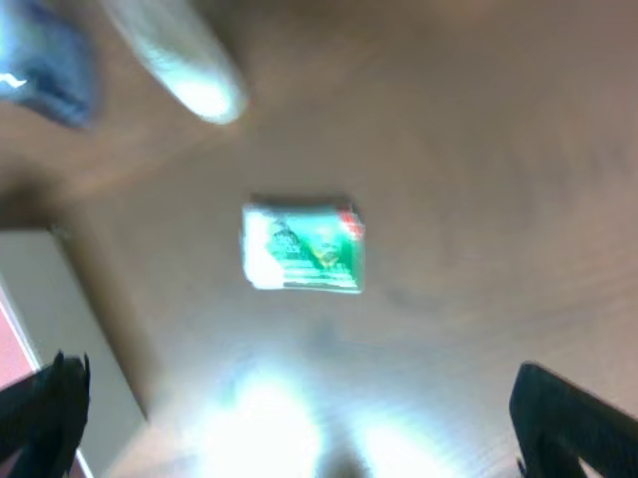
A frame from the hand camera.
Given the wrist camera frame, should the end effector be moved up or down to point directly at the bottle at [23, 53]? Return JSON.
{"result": "up"}
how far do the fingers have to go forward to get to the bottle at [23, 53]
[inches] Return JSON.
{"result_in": 9.2}
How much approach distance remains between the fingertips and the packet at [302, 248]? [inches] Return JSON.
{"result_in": 9.0}
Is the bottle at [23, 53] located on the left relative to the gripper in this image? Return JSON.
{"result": true}
